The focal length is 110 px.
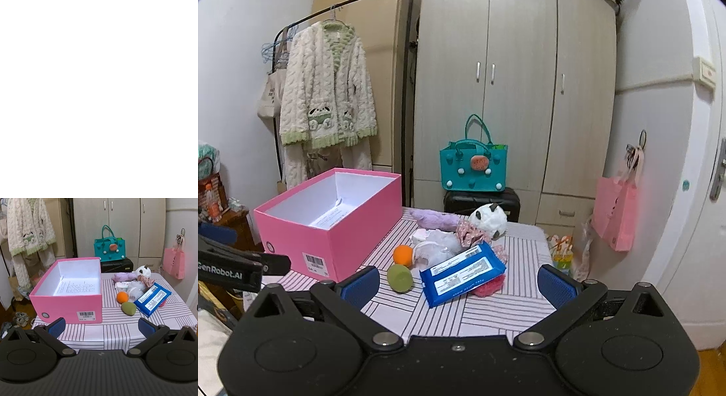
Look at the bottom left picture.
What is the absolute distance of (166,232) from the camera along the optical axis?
1.042 m

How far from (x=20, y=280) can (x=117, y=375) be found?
1.058 metres

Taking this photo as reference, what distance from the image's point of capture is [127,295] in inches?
15.54

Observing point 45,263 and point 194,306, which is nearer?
point 194,306

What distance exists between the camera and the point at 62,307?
0.290 metres

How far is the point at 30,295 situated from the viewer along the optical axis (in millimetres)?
271

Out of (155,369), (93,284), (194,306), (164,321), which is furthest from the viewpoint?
(194,306)

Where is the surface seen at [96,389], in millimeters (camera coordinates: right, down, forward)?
(-1, 38, 36)

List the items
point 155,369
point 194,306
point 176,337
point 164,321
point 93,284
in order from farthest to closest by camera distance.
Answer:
1. point 194,306
2. point 93,284
3. point 164,321
4. point 176,337
5. point 155,369

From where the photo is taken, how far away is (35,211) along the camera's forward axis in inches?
27.56

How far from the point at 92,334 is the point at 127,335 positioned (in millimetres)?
97

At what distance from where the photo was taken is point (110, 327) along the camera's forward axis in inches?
12.73

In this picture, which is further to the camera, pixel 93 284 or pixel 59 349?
pixel 93 284

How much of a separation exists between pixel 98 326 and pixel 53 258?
1.176 m

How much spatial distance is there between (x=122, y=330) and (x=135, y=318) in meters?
0.063

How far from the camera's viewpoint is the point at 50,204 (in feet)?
2.761

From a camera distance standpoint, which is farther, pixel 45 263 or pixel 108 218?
pixel 45 263

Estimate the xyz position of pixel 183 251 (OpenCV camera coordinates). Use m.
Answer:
(0.807, -0.423, 0.794)

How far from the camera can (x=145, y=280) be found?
0.399 meters

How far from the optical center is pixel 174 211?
0.744m

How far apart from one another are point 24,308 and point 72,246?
105.8 centimetres

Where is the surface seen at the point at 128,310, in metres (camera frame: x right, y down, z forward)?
(0.092, 0.041, 0.346)

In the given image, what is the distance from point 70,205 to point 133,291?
1303mm
